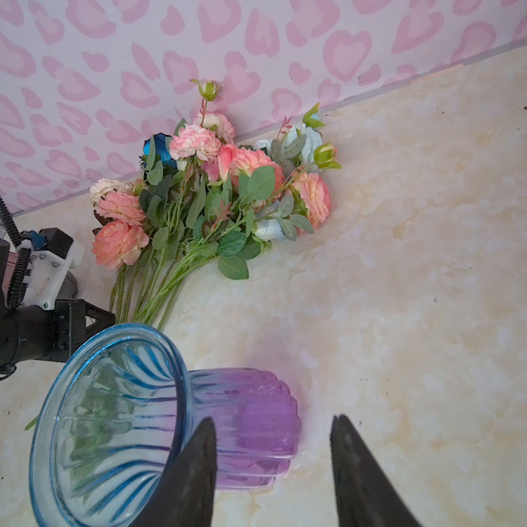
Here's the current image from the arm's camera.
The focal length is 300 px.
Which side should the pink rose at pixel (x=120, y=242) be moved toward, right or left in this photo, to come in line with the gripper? right
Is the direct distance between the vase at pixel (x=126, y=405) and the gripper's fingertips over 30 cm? no
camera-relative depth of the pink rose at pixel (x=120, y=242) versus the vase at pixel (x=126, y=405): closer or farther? farther
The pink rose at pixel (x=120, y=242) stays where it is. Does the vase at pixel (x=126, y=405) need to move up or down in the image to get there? up
